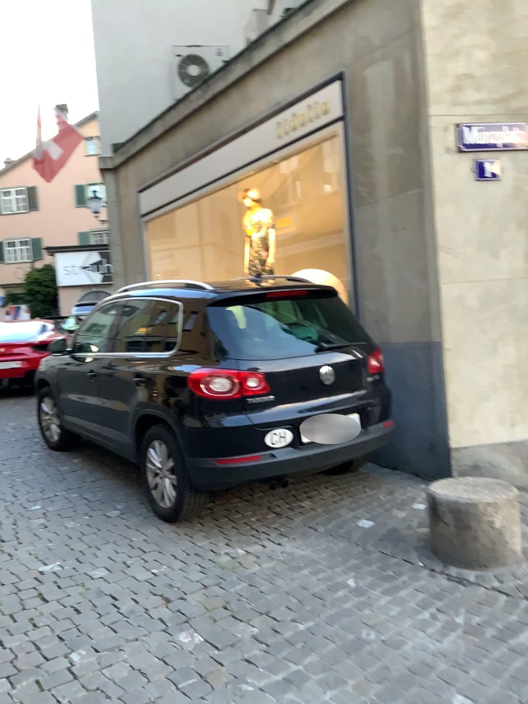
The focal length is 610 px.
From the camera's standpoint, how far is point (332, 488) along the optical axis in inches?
185

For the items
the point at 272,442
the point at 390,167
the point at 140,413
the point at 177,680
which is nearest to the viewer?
the point at 177,680

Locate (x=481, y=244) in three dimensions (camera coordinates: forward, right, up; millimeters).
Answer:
(4569, 1627, 801)

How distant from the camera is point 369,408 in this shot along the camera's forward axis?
4.26 metres

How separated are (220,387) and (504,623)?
1974 millimetres

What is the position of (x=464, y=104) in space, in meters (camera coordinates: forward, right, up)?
(4.51, 1.48, 1.83)

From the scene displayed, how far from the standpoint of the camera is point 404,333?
4.94 m

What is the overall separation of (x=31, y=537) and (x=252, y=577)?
152 centimetres

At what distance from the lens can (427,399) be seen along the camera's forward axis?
477 centimetres

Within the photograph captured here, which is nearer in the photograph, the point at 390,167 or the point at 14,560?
the point at 14,560

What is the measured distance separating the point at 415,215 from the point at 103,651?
12.0 feet

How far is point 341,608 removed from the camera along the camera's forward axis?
294 centimetres

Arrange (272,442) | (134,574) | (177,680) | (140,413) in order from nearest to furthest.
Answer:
(177,680), (134,574), (272,442), (140,413)

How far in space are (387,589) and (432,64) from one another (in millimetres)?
3646

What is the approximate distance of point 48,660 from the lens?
251cm

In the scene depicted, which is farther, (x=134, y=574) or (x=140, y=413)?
(x=140, y=413)

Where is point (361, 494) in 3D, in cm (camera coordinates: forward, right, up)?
(455, 72, -106)

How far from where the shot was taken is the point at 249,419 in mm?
3766

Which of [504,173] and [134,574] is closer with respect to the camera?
[134,574]

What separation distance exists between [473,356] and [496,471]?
0.85 m

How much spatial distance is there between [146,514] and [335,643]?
1976mm

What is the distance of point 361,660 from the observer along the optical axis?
99.0 inches

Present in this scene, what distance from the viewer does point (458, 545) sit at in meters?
3.40
